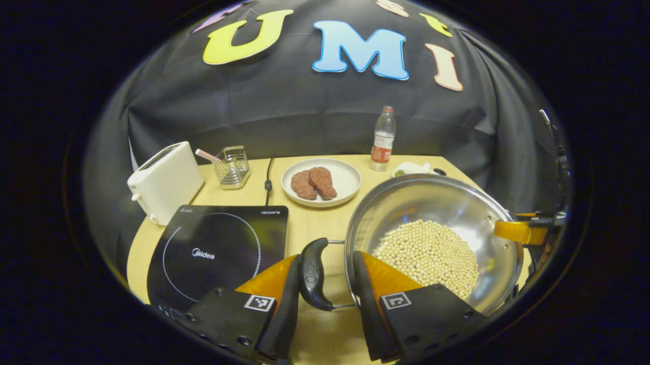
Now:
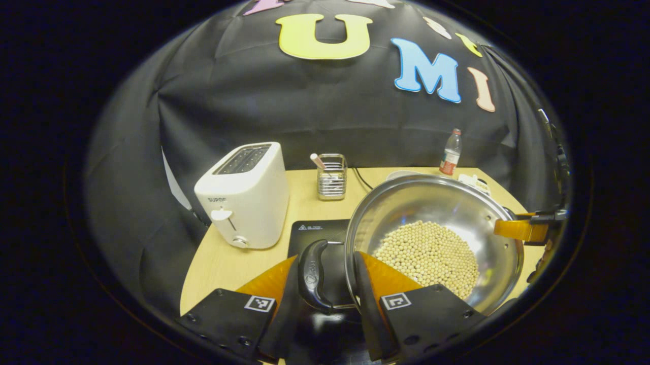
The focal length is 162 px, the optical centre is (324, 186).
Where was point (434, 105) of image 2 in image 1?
[369, 84]
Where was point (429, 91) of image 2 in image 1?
[360, 69]
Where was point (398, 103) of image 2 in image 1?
[318, 86]
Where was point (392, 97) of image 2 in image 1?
[310, 81]
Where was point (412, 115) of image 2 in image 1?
[335, 97]
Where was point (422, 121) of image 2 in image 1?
[350, 103]
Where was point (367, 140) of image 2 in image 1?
[282, 129]
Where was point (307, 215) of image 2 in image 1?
[205, 203]
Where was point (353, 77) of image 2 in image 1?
[263, 69]
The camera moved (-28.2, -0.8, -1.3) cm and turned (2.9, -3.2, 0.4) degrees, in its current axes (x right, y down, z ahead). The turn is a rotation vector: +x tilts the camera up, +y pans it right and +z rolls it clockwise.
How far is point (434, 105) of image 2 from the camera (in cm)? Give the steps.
Match in image 1: (369, 84)
Lens distortion: too large to triangulate
Estimated depth ≈ 48.1 cm
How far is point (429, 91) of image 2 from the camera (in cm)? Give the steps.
Match in image 1: (360, 69)
Lens distortion: too large to triangulate
Estimated depth ≈ 44.9 cm
